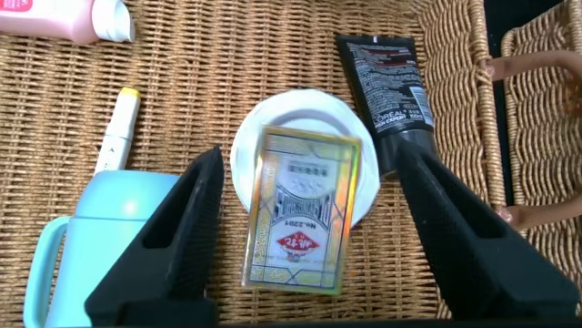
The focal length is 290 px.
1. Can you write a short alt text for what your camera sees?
A gripper hovers over a wicker surface holding a gold-edged box, a black tube, a pink bottle and other small items.
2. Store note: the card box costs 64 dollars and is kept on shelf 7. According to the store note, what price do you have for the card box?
The card box costs 64 dollars.
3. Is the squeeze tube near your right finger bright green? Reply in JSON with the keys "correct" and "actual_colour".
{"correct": false, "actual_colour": "black"}
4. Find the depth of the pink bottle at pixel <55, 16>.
192 millimetres.
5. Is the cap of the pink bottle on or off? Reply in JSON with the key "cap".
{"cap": "on"}
